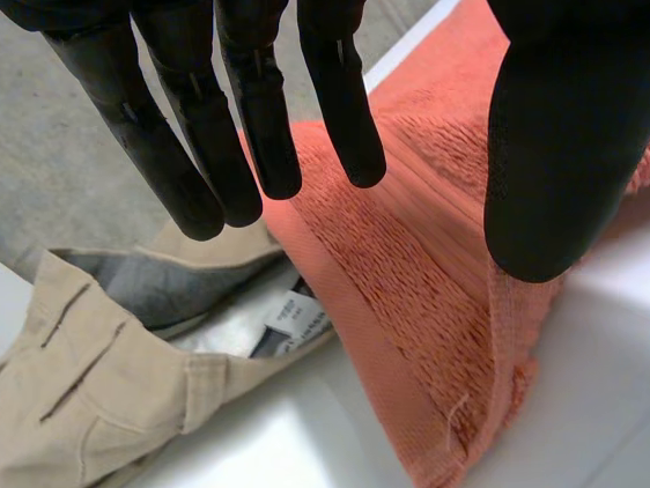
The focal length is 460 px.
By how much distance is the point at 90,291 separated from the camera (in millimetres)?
275

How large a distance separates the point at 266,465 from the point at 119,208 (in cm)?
47.8

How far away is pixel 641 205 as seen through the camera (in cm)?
12.5

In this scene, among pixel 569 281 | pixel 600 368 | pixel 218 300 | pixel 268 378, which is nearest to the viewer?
pixel 600 368

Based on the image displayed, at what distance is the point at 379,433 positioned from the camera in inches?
5.22

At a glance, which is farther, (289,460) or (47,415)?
(47,415)

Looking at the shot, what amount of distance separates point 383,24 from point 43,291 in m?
0.518

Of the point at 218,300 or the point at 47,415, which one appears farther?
the point at 218,300

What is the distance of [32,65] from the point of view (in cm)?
49.5

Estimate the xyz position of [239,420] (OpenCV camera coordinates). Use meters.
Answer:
(-0.035, 0.072, 0.182)

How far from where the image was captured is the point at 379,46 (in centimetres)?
61.6

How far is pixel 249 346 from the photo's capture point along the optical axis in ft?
0.665

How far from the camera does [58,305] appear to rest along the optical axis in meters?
0.299

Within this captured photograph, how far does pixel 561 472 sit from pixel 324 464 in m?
0.071

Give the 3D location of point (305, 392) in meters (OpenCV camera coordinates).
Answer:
(-0.007, 0.056, 0.168)

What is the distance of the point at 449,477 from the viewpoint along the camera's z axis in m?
0.105

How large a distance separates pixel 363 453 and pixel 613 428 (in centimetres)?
6.6

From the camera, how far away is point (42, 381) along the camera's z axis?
230mm

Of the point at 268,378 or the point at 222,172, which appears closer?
the point at 222,172

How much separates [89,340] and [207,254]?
0.253 ft

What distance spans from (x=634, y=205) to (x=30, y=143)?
22.67 inches

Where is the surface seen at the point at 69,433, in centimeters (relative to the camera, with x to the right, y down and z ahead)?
(-10.1, 7.5, 17.5)

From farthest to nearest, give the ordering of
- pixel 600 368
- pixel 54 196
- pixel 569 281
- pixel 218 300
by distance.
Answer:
pixel 54 196
pixel 218 300
pixel 569 281
pixel 600 368
